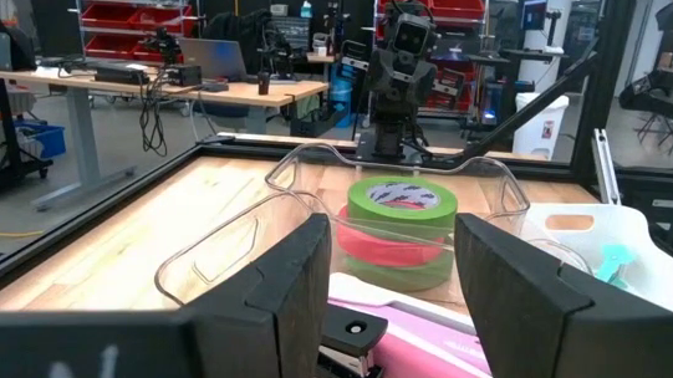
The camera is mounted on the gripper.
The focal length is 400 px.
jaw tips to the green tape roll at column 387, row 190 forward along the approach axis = 35 cm
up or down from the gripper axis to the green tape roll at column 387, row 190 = down
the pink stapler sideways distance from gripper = 4 cm right
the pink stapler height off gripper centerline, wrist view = 17 cm down
